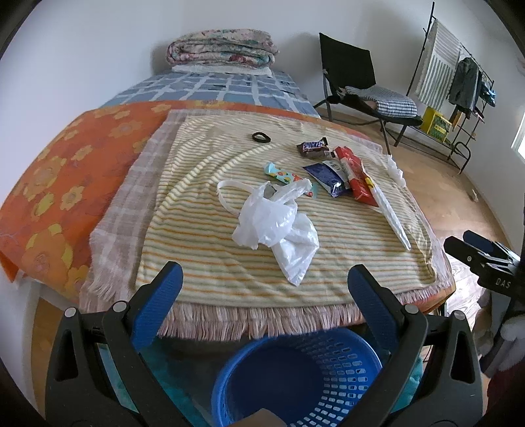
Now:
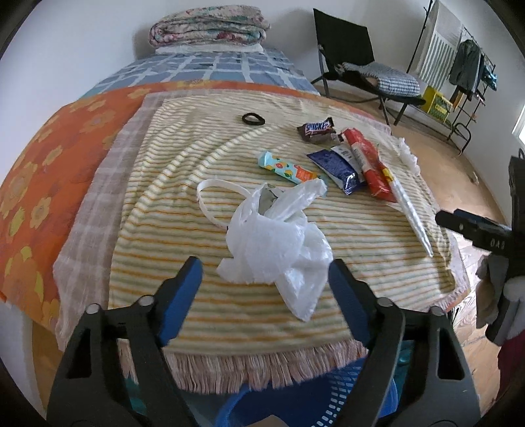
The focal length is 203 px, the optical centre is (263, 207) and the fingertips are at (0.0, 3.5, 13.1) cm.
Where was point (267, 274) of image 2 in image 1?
[267, 238]
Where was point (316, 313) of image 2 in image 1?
[304, 280]
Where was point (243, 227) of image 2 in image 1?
[252, 206]
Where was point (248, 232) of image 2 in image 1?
[256, 208]
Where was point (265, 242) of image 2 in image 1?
[266, 213]
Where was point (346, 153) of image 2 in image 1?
[336, 166]
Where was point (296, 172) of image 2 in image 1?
[293, 179]
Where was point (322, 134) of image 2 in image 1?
[316, 151]
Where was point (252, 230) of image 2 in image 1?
[258, 206]
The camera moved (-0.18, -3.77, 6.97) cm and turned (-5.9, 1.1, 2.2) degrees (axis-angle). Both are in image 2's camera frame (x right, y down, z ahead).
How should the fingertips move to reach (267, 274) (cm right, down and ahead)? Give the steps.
In image 1: (267, 238)
Lens distortion: small
Without the rotation = (267, 238) rotated by (5.9, -1.1, -2.2) degrees = (264, 217)
Shift in y = 217 - 274 = -57 px
Pixels from centre = 217 - 207 = 10 px
Depth = (focal length · move down - pixels from centre · move ahead) / shift = (203 · (-3.77) - 10 · 6.97) / (-57) = (-765.31 - 69.7) / (-57) = -835.01 / (-57) = 14.6 cm
Right of the camera ≈ 0.3 cm
Down from the camera ≈ 5.0 cm
Offset = (right, down, depth) - fingertips = (0.3, 5.0, 14.6) - (0.0, 3.5, 13.1) = (0.3, 1.5, 1.5) cm
Between the fingers? no
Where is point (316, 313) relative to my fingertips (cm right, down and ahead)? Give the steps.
In image 1: (304, 280)
Lens distortion: too large to triangulate
Depth ≈ 16.6 cm
Right of the camera ≈ 5.0 cm
Down from the camera ≈ 9.9 cm
Offset = (right, down, depth) - fingertips = (5.0, 9.9, 16.6) - (0.0, 3.5, 13.1) = (5.0, 6.4, 3.5) cm
Between the fingers? no
